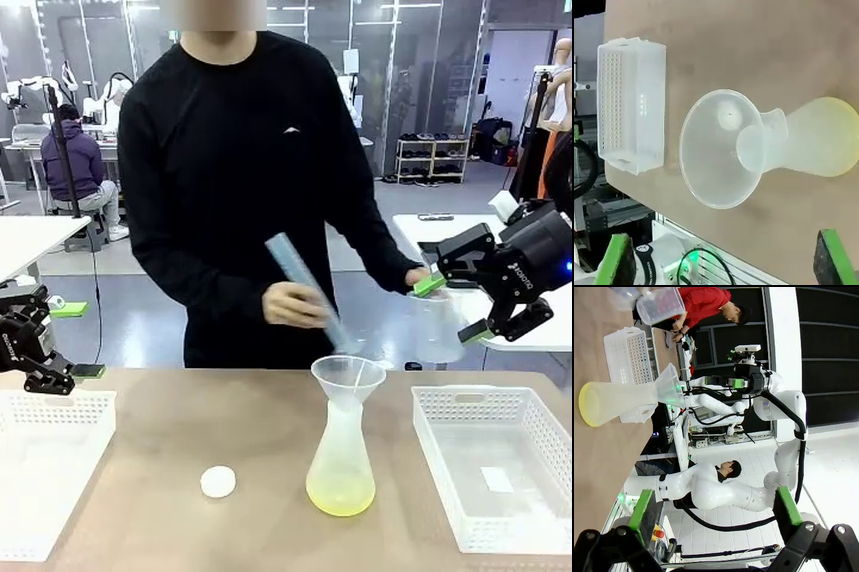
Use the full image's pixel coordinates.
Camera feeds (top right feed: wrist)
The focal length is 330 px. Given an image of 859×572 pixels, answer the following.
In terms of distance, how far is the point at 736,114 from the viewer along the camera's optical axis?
286 millimetres

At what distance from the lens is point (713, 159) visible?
1.025 ft

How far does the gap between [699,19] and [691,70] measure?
102 mm

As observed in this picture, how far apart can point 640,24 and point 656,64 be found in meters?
0.159

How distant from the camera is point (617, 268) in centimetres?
11.1

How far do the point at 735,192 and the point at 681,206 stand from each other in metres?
0.427

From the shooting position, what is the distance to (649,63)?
65.3 centimetres

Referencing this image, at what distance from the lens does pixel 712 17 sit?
1.866 feet

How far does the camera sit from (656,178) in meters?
0.753

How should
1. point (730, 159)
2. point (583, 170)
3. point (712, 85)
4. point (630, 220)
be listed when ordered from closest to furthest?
point (730, 159) → point (712, 85) → point (583, 170) → point (630, 220)

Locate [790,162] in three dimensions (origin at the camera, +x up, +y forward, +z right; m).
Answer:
(-0.020, 0.319, 0.074)

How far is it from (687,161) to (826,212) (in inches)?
9.63

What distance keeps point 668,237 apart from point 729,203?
2.383ft

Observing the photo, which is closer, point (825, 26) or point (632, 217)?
point (825, 26)

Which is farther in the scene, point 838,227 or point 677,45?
point 677,45

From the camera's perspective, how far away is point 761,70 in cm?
50.4

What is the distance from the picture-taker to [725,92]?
0.887 ft

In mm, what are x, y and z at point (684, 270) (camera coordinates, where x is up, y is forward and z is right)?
(-371, 897, -93)

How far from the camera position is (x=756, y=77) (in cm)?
51.1

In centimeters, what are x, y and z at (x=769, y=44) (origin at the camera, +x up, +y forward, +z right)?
(15.2, 48.7, 8.2)

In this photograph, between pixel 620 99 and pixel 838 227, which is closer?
pixel 838 227

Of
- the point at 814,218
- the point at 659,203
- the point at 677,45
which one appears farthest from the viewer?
the point at 659,203

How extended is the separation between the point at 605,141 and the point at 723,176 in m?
0.580
